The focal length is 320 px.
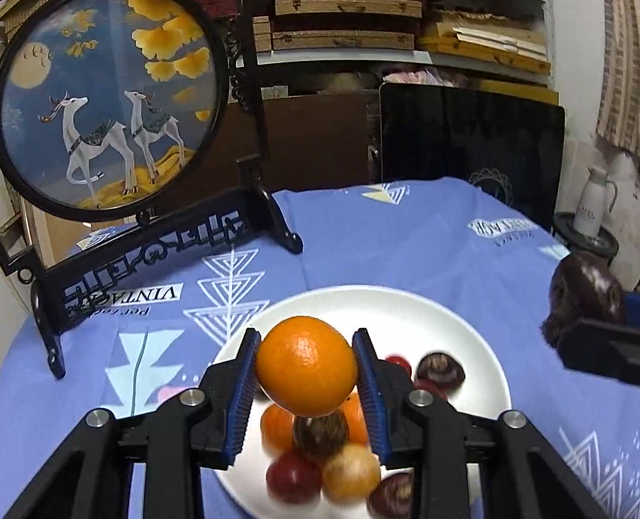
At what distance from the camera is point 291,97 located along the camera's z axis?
3.313 feet

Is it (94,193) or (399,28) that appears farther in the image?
(399,28)

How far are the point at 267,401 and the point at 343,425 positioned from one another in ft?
0.290

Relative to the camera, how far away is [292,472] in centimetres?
17.2

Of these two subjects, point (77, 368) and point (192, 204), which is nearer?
point (77, 368)

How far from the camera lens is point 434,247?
1.471ft

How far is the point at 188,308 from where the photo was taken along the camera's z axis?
1.208 ft

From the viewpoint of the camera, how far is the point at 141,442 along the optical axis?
61mm

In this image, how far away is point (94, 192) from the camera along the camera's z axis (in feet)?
0.988

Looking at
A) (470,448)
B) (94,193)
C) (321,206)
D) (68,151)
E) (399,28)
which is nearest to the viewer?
(470,448)

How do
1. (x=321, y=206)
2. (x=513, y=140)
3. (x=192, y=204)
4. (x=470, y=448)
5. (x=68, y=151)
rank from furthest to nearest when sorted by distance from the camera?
(x=513, y=140), (x=321, y=206), (x=192, y=204), (x=68, y=151), (x=470, y=448)

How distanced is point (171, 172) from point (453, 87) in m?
1.059

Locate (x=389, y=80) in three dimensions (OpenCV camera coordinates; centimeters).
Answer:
(27.1, -67.9, 105.3)

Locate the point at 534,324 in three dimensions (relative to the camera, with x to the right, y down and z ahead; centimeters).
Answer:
(25.6, 7.7, 31.1)

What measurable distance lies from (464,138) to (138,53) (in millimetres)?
1134

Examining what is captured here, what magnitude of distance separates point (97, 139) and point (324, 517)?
1.386ft

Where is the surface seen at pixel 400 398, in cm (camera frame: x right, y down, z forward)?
(2.3, 3.9, 8.1)

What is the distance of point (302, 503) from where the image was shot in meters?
0.176

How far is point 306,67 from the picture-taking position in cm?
103.1

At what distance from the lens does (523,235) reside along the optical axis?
0.458m

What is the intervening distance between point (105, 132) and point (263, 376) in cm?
34.4

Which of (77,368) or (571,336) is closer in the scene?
(571,336)

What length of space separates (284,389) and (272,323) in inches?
8.61
